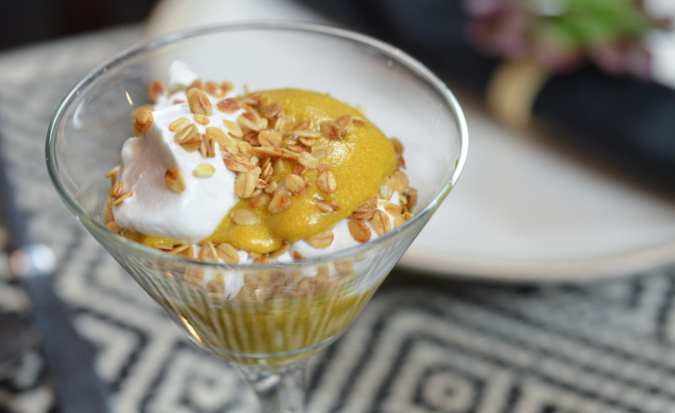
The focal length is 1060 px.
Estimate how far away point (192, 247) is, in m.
0.23
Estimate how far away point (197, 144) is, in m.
0.23
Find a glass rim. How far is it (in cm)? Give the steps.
Position in the image: (242, 27)
Endpoints: (45, 151), (462, 117)
Span in pixels = sqrt((462 - 45)^2 + (151 - 117)^2) = 418 px
Real span ≈ 10.4 cm
Depth = focal length * real span / span in pixels = 1060 * 10.4 / 418 = 26.4 cm
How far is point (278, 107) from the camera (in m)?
0.25
